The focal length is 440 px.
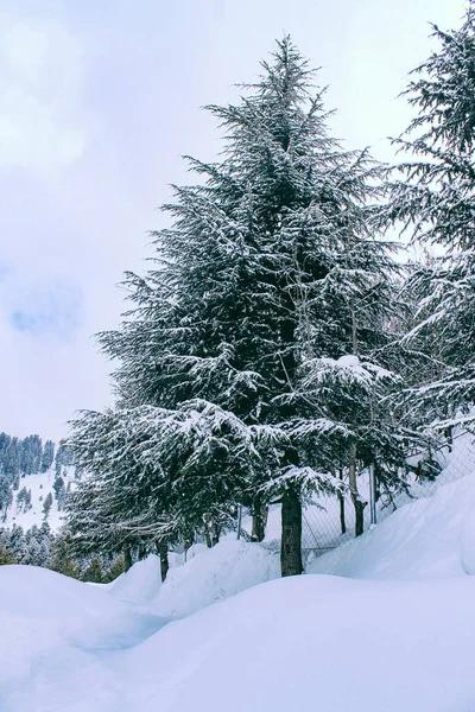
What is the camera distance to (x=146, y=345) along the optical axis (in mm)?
8156

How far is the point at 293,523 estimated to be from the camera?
7930 mm

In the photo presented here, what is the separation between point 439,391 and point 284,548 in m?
3.97

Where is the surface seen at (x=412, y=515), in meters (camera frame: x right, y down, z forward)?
(2.40, 2.19, 5.98)

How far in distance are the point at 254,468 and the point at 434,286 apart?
4.05 m

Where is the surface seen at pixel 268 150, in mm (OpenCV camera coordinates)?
(601, -3934, 8352)

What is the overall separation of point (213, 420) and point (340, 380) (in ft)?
6.28

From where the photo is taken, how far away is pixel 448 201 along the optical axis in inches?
275

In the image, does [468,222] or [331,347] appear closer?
[468,222]

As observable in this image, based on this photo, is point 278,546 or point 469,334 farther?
point 278,546

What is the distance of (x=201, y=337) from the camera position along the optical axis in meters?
8.22

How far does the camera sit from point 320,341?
8.63 m

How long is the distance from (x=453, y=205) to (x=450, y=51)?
8.98 ft

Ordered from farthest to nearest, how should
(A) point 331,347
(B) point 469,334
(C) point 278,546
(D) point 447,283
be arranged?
1. (C) point 278,546
2. (A) point 331,347
3. (B) point 469,334
4. (D) point 447,283

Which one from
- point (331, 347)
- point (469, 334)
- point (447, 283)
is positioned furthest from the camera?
point (331, 347)

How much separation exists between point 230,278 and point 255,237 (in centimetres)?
92

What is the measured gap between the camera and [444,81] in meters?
7.40

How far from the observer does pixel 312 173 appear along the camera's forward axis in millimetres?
8742

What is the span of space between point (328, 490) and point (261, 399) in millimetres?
2024

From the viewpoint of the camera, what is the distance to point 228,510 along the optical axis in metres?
13.0

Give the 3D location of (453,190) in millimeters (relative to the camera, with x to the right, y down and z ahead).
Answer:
(3403, -2616, 6906)

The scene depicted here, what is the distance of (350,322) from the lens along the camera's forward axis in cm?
879

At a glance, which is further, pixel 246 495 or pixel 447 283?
pixel 246 495
